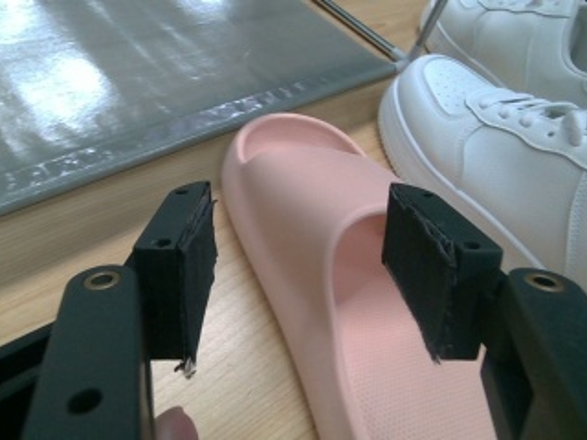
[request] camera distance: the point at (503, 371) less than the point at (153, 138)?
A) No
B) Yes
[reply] B
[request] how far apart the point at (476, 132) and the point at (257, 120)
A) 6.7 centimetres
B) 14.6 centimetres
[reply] B
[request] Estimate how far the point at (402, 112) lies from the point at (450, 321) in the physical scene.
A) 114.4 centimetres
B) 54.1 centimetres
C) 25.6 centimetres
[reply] C
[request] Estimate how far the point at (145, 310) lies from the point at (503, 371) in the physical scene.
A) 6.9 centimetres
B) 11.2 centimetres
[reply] A
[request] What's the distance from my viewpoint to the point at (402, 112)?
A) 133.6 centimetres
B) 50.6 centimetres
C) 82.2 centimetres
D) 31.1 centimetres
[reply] D
